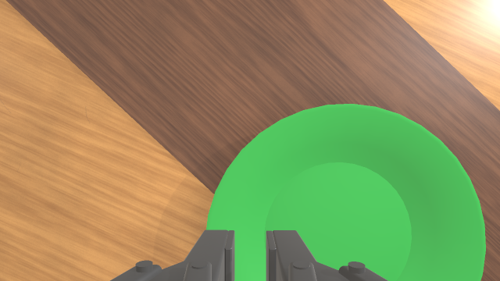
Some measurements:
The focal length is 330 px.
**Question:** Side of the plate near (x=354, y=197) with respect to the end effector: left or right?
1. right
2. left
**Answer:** 1

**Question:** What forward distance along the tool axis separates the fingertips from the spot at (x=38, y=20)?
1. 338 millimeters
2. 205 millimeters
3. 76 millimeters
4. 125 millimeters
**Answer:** 4

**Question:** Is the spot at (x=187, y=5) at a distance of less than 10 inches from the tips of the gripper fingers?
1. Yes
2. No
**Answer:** 1

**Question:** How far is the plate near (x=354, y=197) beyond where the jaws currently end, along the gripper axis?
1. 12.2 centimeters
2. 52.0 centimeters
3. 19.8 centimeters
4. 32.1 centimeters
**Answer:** 1

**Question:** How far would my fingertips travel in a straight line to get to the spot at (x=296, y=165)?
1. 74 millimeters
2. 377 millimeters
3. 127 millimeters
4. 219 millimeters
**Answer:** 3

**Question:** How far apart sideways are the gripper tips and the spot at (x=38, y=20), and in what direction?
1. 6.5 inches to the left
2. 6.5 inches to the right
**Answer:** 1

